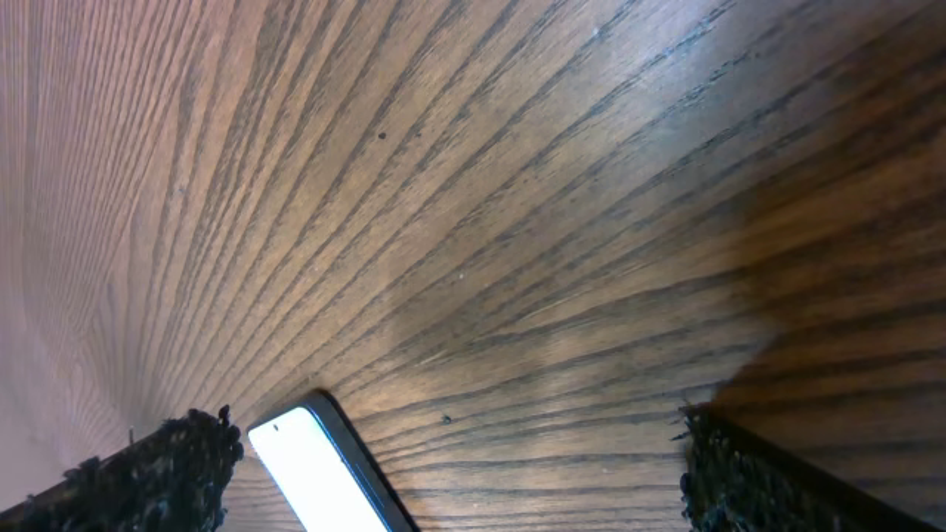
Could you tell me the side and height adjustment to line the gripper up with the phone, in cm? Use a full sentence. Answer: Centering the claw on the phone means moving it 6.1 cm to the left and 6.5 cm down.
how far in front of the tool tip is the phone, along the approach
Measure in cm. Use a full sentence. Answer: Along the gripper's pointing direction, the phone lies ahead of the fingertips by 6.3 cm.
